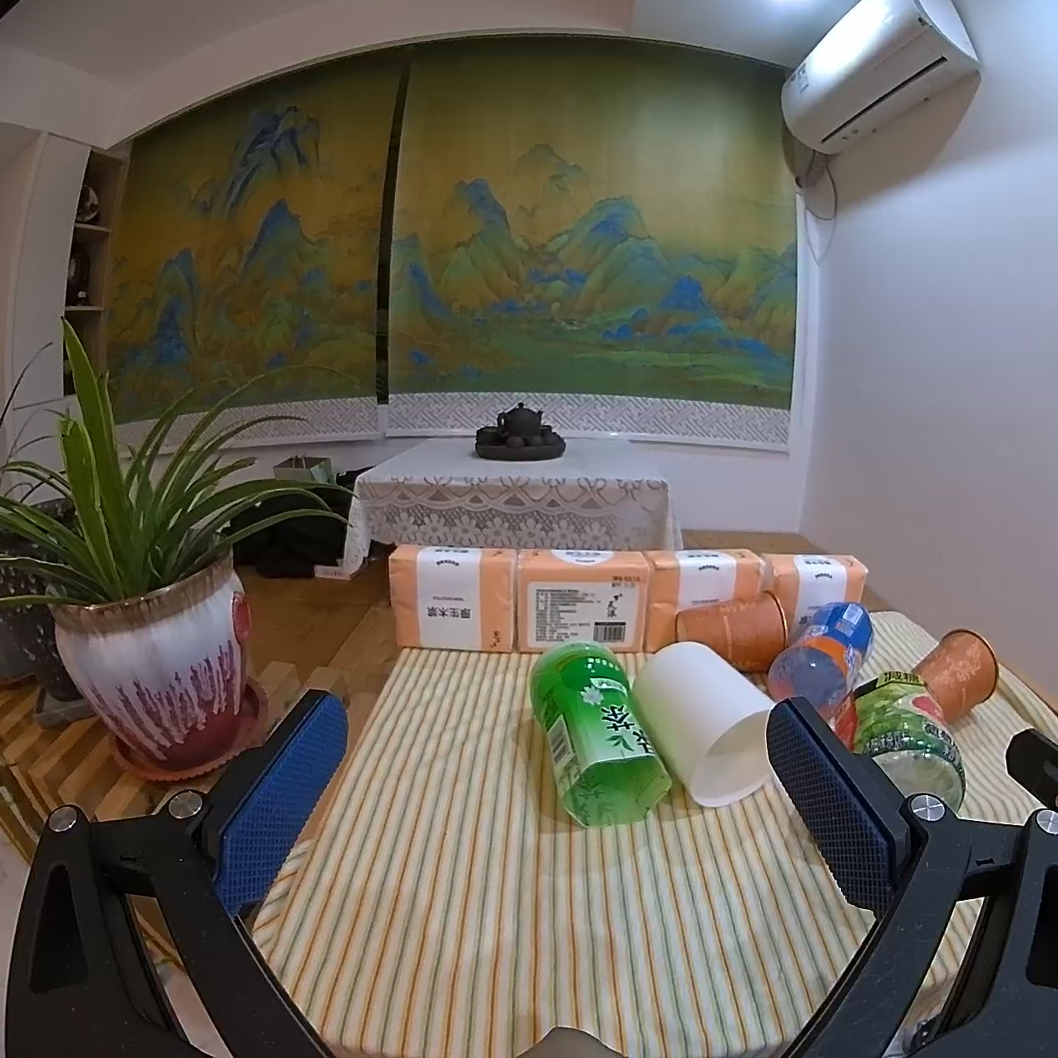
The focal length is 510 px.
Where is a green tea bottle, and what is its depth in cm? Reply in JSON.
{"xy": [598, 734], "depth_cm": 26.1}
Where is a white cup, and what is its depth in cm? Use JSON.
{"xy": [702, 730], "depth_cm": 26.1}
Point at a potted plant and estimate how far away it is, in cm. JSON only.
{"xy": [149, 643], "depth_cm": 22.6}
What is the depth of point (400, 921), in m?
0.190
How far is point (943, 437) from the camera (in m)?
1.006
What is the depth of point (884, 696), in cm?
25.4
